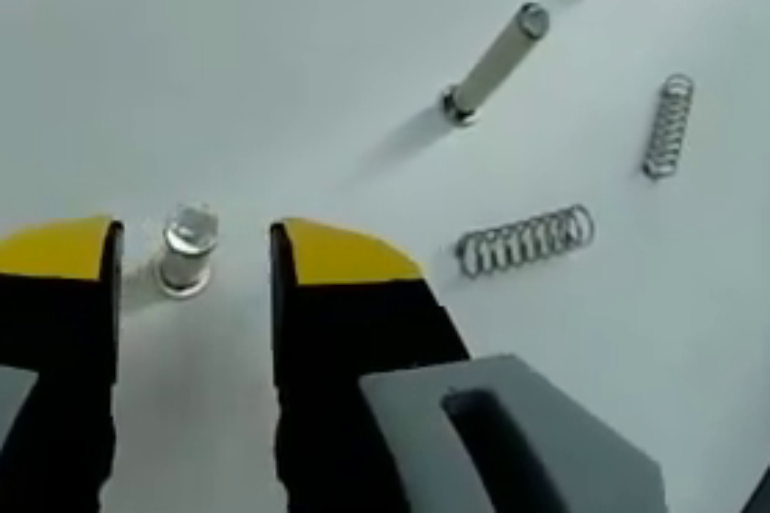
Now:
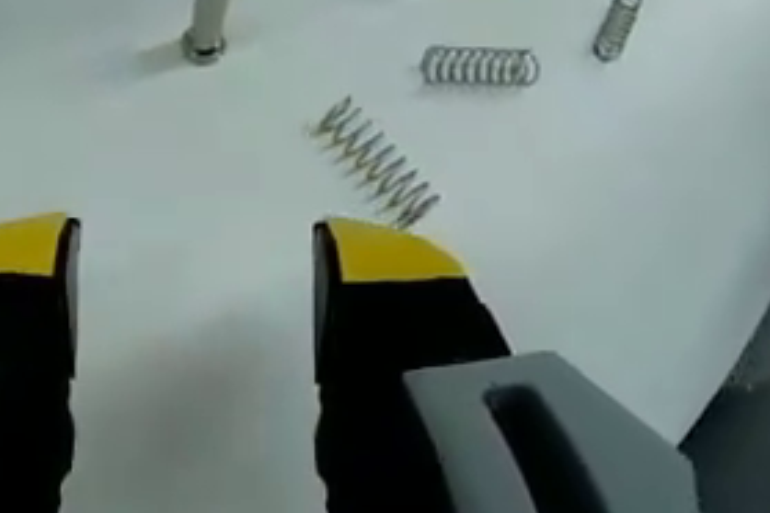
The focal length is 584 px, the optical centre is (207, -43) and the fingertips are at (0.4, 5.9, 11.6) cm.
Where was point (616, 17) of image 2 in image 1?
[667, 118]
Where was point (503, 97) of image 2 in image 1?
[557, 264]
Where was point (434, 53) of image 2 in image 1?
[472, 239]
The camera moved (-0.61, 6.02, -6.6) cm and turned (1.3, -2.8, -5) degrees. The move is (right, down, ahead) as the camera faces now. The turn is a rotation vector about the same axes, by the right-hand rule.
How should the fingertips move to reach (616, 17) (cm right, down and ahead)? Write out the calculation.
Match in image 1: (667, 118)
Lens distortion: too large to triangulate
Estimated depth ≈ 24.4 cm
Right of the camera ≈ 20.9 cm
Down from the camera ≈ 3.1 cm
From the fingertips = (right, down, depth) - fingertips = (20.9, 3.1, 24.4) - (0.4, 5.9, 11.6) = (20.5, -2.8, 12.8) cm
Between the fingers? no
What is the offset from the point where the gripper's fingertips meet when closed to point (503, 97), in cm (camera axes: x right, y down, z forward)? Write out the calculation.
Match in image 1: (557, 264)
Lens distortion: too large to triangulate
Estimated depth ≈ 21.8 cm
Right of the camera ≈ 12.5 cm
Down from the camera ≈ 5.9 cm
From the fingertips = (right, down, depth) - fingertips = (12.5, 5.9, 21.8) - (0.4, 5.9, 11.6) = (12.1, 0.0, 10.2) cm
Between the fingers? no
